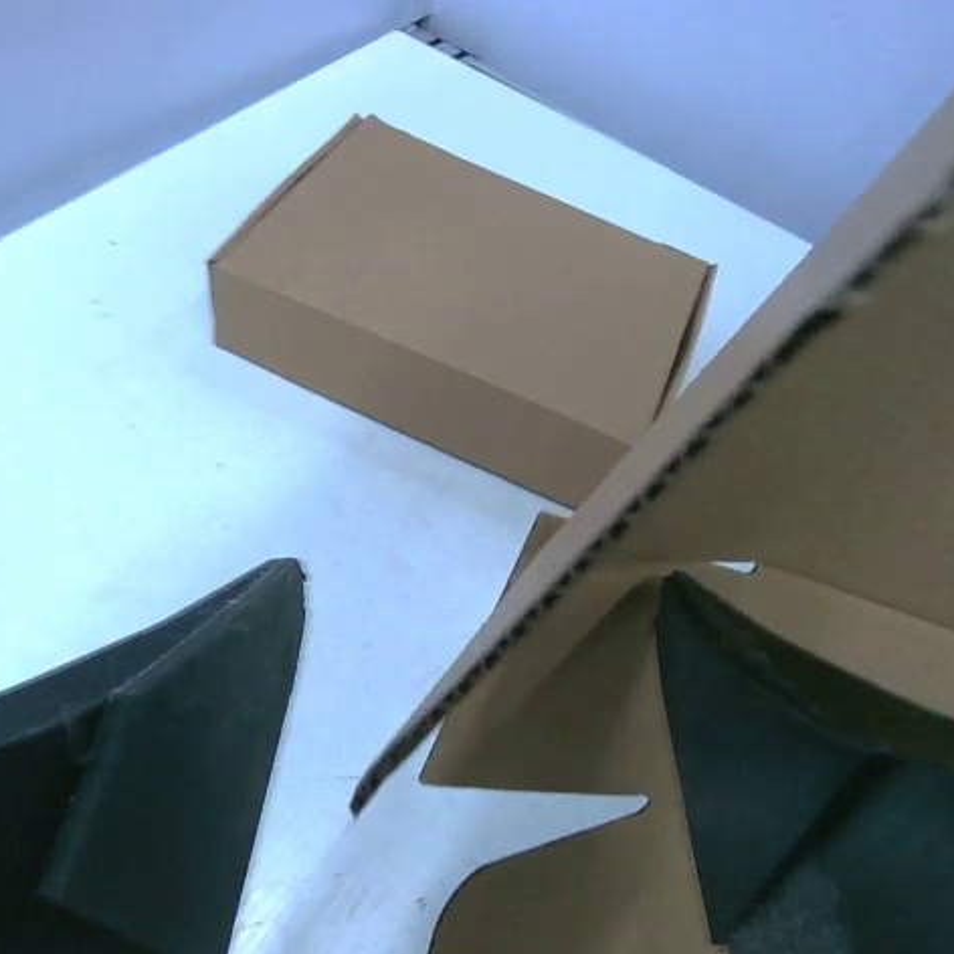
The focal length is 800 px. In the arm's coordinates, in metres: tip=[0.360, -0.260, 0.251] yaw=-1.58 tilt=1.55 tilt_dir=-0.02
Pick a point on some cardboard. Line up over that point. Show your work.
Cardboard: at (433, 294)
Where the gripper would land: (379, 871)
Offset right in the picture: about -0.007 m, ignoring height (the point only appears right of the landing spot because of the viewpoint)
Offset up in the picture: about 0.281 m
Picture right, in the arm's axes = (cos(yaw), sin(yaw)) = (cos(-1.58), sin(-1.58)) = (-0.009, -1.000)
Picture up, in the arm's axes = (-sin(yaw), cos(yaw)) = (1.000, -0.009)
Move = offset right * picture right + offset up * picture up = -0.007 * (-0.009, -1.000) + 0.281 * (1.000, -0.009) = (0.281, 0.004) m
Target = tip + move = (0.360, -0.260) + (0.281, 0.004) = (0.641, -0.256) m
Distance to move = sqrt(0.281^2 + 0.004^2) = 0.281 m
Lined up to begin with (within 0.02 m)? 0.281 >= 0.02, so no
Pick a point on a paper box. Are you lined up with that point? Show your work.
Paper box: at (940, 585)
Where the gripper would land: (379, 871)
Offset right in the picture: about 0.105 m
Offset up in the picture: about 0.015 m
Picture right, in the arm's axes = (cos(yaw), sin(yaw)) = (cos(-1.58), sin(-1.58)) = (-0.009, -1.000)
Picture up, in the arm's axes = (-sin(yaw), cos(yaw)) = (1.000, -0.009)
Move = offset right * picture right + offset up * picture up = 0.105 * (-0.009, -1.000) + 0.015 * (1.000, -0.009) = (0.014, -0.105) m
Target = tip + move = (0.360, -0.260) + (0.014, -0.105) = (0.374, -0.365) m
Distance to move = sqrt(0.014^2 + (-0.105)^2) = 0.106 m
Lined up (within 0.02 m)? 0.106 >= 0.02, so no
